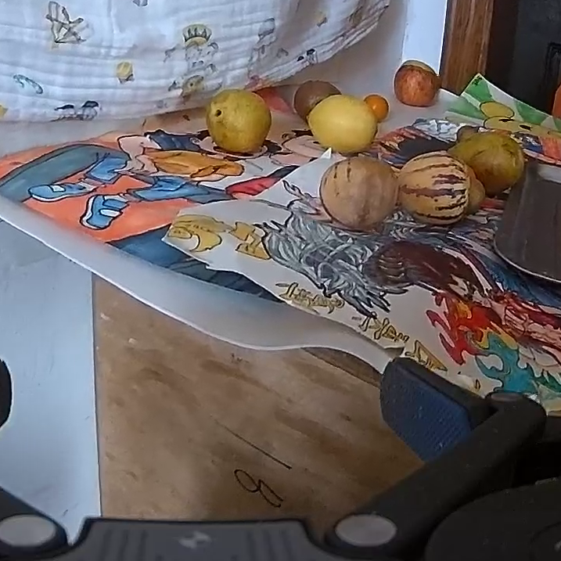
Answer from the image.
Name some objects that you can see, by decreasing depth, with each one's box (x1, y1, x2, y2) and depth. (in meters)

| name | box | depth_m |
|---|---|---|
| round tan fruit | [394, 60, 441, 107] | 0.755 |
| brown round fruit | [293, 81, 340, 121] | 0.583 |
| yellow-green fruit | [307, 95, 377, 155] | 0.491 |
| yellow-green fruit | [206, 89, 272, 154] | 0.458 |
| yellow-green fruit | [448, 131, 525, 196] | 0.413 |
| striped pepino melon | [397, 152, 473, 225] | 0.348 |
| round tan fruit | [319, 156, 398, 232] | 0.332 |

